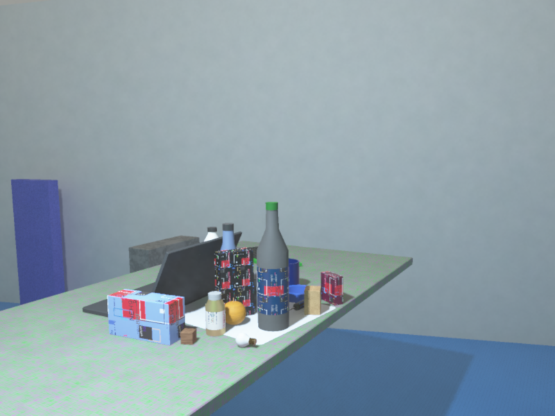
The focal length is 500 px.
Q: I'm trying to tell which is farther from the camera, the point at (x=24, y=392) or the box located at (x=236, y=276).
Options: the point at (x=24, y=392) | the box located at (x=236, y=276)
A: the box located at (x=236, y=276)
Q: Who's closer to the camera, the cube located at (x=188, y=336) or the point at (x=250, y=250)?
Options: the cube located at (x=188, y=336) | the point at (x=250, y=250)
A: the cube located at (x=188, y=336)
Q: More than 0.5 meters between the camera and the bottle located at (x=272, y=275)?
Options: Yes | No
A: Yes
Q: The point at (x=340, y=414) or the point at (x=231, y=304), which one's closer?
Options: the point at (x=340, y=414) | the point at (x=231, y=304)
A: the point at (x=231, y=304)
